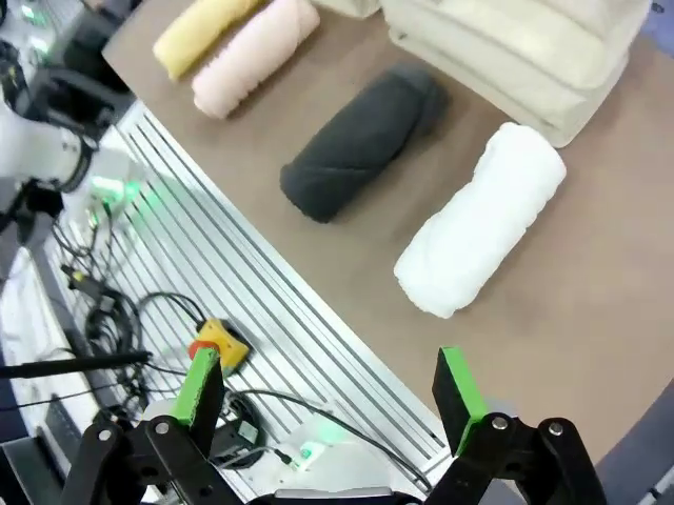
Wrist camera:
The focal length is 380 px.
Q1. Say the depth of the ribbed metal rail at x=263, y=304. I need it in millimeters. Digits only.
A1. 643

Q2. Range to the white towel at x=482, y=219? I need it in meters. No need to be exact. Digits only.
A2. 0.33

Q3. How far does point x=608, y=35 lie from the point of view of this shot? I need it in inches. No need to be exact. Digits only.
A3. 10

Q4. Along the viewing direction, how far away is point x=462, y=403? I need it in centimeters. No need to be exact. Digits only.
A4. 10

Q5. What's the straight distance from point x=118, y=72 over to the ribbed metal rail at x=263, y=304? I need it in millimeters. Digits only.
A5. 591

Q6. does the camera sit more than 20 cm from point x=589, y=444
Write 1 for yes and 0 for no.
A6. 1

